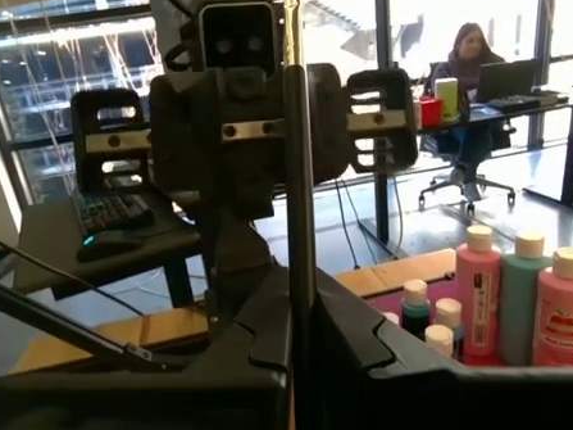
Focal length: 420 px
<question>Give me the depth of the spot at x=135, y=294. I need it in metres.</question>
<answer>Approximately 1.911 m.</answer>
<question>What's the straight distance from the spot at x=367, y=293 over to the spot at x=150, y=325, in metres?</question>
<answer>Approximately 0.355 m.</answer>
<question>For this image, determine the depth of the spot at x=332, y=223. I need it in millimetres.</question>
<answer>Approximately 3082 mm.</answer>
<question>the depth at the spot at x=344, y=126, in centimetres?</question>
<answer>Approximately 22.1 cm.</answer>
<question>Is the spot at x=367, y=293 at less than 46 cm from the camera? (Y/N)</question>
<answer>N.</answer>
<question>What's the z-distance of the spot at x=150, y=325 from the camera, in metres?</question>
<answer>Approximately 0.664 m.</answer>
